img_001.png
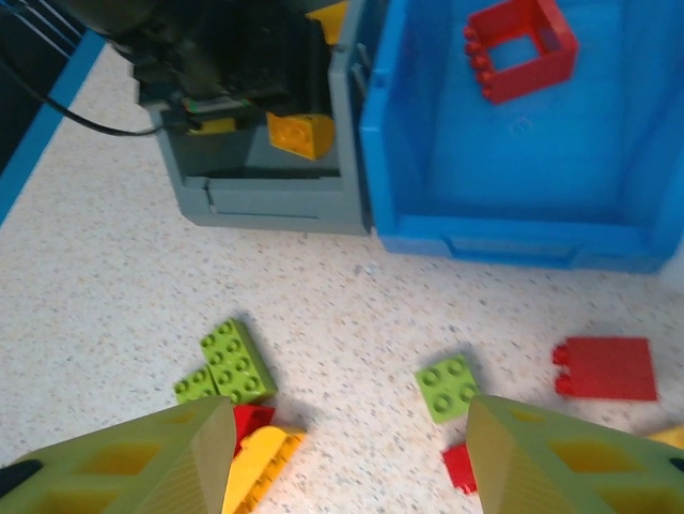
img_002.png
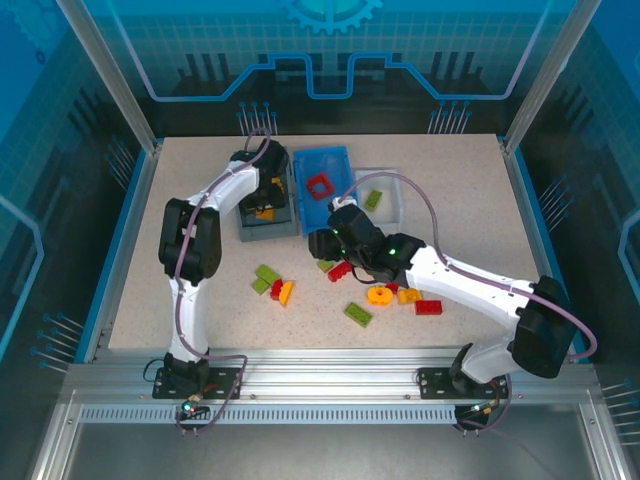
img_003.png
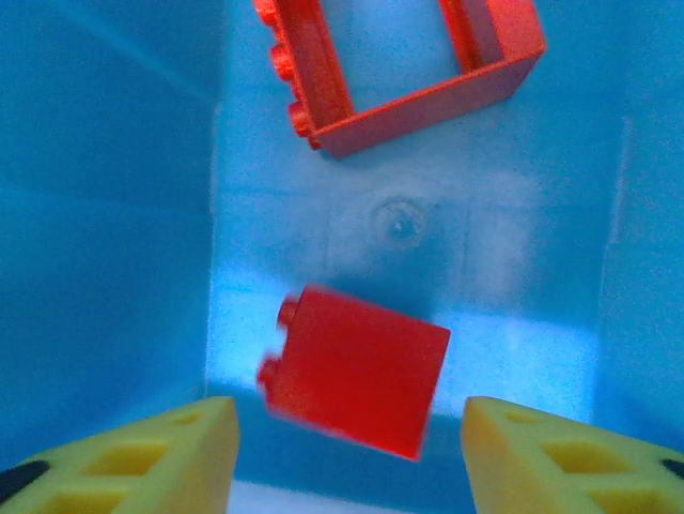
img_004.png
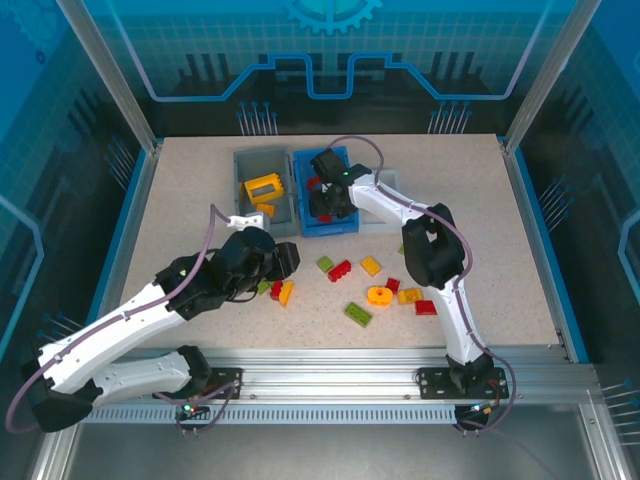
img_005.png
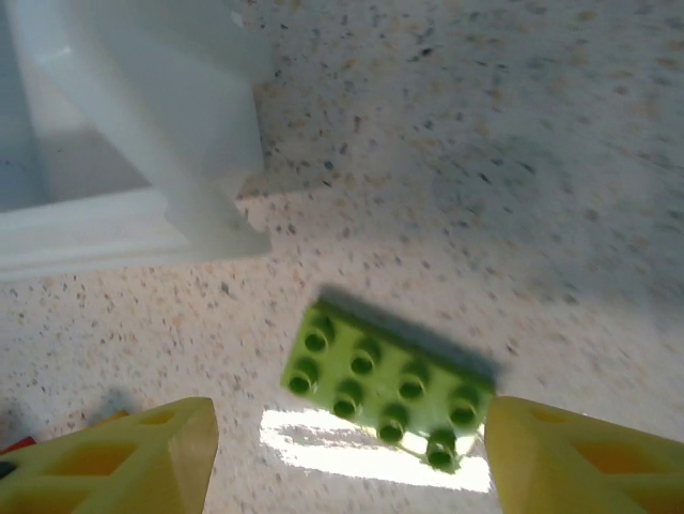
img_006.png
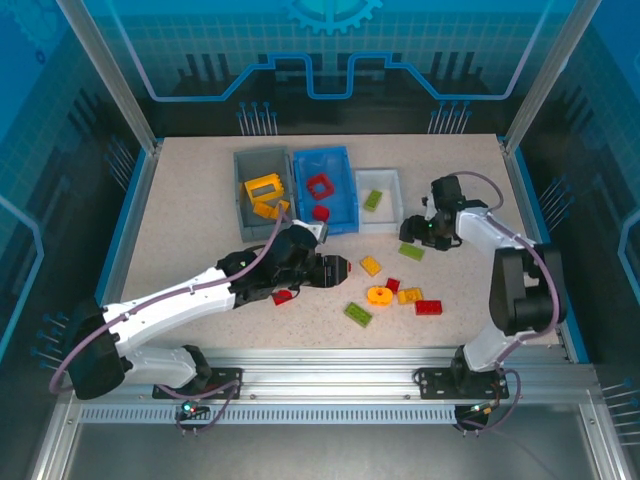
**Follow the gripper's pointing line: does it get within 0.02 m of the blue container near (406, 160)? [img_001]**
nope

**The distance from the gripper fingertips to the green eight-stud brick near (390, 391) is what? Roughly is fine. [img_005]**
approximately 0.04 m

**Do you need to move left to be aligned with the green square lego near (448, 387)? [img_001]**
nope

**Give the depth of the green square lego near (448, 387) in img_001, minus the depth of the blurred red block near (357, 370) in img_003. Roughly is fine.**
0.14 m

